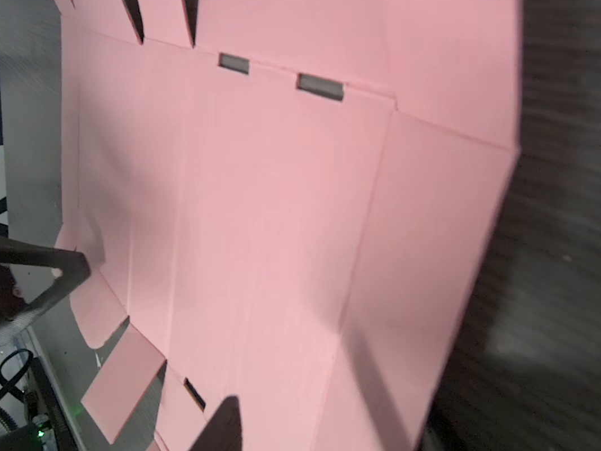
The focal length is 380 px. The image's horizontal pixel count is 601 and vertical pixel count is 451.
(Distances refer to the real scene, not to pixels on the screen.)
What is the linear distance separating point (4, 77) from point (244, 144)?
1.483 ft

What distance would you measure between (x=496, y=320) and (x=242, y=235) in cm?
8.5

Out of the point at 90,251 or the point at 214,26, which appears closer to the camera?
the point at 214,26

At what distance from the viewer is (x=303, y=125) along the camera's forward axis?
0.11 metres

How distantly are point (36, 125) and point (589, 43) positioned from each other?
41.8 cm

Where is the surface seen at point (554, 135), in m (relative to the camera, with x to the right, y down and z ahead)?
(0.050, -0.017, 0.070)

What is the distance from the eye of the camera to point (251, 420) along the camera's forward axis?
147mm

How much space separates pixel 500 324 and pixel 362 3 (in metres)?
0.08

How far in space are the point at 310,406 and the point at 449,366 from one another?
0.05 m

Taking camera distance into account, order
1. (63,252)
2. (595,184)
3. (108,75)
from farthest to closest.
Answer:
(63,252) > (108,75) > (595,184)

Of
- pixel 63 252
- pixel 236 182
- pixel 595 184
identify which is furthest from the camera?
pixel 63 252

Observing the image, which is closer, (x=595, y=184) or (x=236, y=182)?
(x=595, y=184)

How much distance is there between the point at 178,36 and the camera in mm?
151

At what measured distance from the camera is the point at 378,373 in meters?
0.10

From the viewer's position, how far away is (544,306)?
77mm

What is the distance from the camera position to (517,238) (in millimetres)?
79

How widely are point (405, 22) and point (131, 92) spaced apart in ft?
0.51

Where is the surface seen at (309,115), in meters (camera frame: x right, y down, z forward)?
(0.003, -0.029, 0.105)

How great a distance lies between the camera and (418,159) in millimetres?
84

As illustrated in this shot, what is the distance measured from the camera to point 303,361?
0.12 m

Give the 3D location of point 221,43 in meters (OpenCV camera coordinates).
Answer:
(-0.027, -0.060, 0.131)

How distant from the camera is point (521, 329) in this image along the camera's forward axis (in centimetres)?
8.1

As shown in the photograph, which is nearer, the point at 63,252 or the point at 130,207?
the point at 130,207
